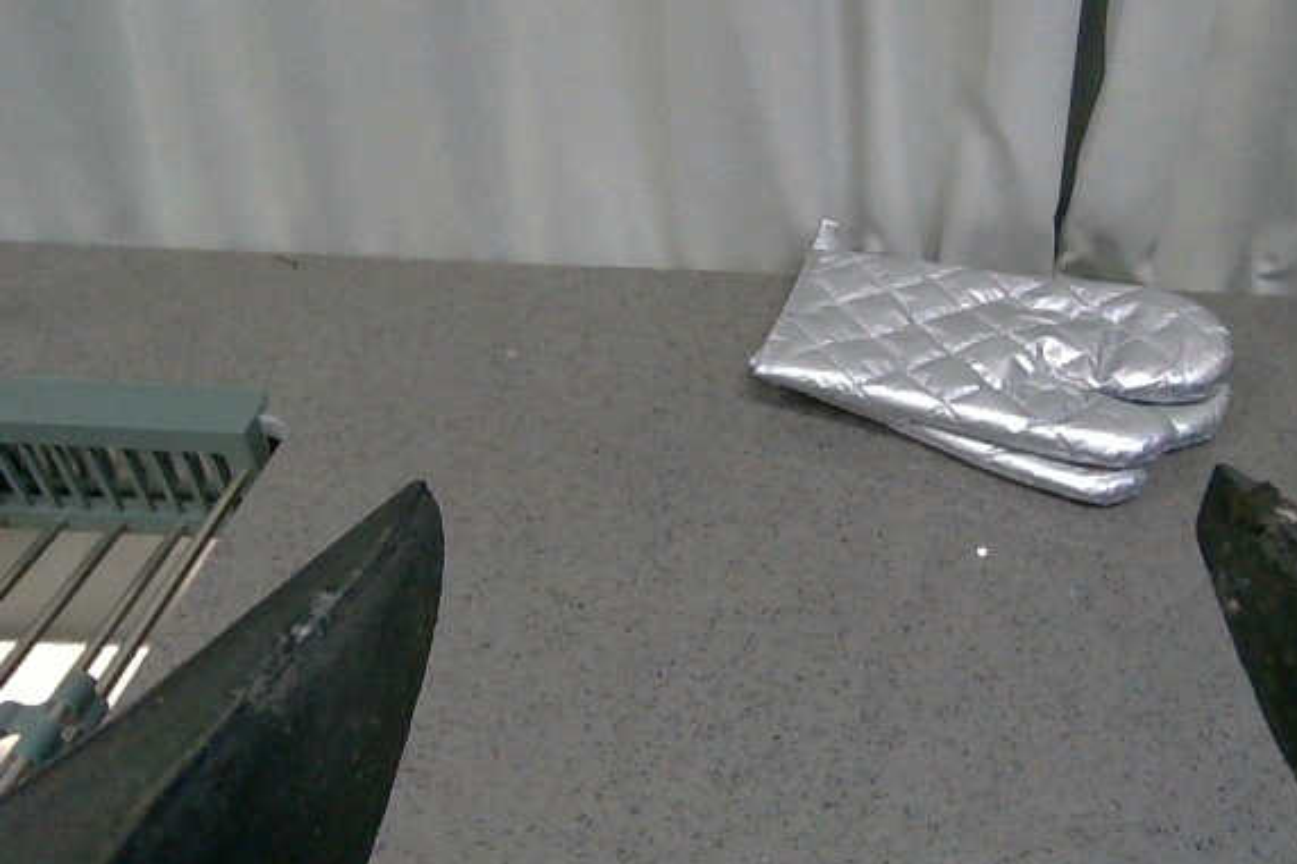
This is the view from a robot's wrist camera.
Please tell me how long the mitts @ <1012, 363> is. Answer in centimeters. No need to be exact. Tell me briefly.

Based on the photo, the length of the mitts @ <1012, 363> is estimated at 25 cm.

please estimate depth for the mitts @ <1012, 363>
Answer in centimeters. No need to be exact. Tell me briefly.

Seen from the camera, the mitts @ <1012, 363> lies at a depth of 51 cm.

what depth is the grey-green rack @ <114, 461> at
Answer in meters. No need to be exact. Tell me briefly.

From the lens, the grey-green rack @ <114, 461> is about 0.49 m away.

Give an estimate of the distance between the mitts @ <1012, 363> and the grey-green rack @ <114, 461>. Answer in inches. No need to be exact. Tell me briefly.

distance from the mitts @ <1012, 363> to the grey-green rack @ <114, 461> is roughly 20 in

